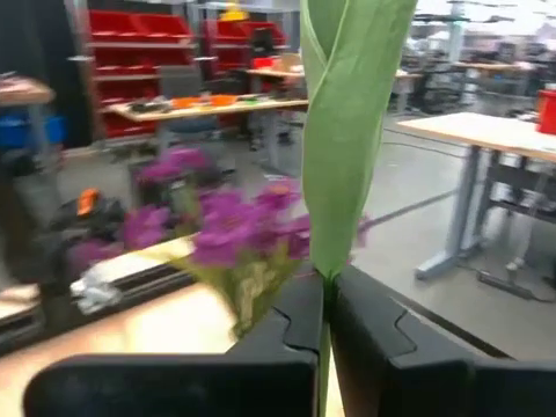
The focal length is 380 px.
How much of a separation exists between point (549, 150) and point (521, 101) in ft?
11.369

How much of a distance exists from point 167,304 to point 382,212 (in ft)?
8.489

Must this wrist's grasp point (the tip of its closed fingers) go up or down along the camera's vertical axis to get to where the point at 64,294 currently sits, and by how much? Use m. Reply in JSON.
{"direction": "down", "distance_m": 0.115}

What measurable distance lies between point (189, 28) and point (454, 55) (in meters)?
3.536

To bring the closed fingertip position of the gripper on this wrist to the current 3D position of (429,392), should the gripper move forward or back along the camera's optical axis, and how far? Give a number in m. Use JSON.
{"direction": "back", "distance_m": 0.063}

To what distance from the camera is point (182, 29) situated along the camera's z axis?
426.4 cm

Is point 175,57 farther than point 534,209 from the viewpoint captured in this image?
Yes

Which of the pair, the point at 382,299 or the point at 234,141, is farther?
the point at 234,141

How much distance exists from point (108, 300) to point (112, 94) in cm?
385.9

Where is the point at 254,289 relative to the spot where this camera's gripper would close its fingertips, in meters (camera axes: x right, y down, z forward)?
(-0.038, 0.061, 0.267)

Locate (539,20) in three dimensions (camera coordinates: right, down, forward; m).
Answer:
(3.124, -2.252, 4.333)

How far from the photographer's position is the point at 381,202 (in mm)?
3226

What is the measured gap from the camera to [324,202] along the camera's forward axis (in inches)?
3.66

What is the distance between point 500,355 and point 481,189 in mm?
1279

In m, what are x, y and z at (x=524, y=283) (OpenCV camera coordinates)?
(1.445, 0.439, 2.127)

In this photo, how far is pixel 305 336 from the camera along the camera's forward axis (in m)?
0.063

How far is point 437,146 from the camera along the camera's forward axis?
4.947 meters

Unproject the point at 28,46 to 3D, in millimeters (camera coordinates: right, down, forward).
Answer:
(-2387, -1546, 3654)

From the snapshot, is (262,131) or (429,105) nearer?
(262,131)

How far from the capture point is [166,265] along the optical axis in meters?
0.742

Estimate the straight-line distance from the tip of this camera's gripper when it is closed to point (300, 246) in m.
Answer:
0.242

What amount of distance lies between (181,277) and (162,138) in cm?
291.0

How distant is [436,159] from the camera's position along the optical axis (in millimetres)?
4404

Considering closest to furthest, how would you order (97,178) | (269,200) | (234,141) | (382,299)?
(382,299) < (269,200) < (97,178) < (234,141)

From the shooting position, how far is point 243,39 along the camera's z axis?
15.566 feet

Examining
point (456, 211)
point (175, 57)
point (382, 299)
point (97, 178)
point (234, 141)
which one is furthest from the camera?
point (234, 141)

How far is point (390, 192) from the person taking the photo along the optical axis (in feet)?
11.239
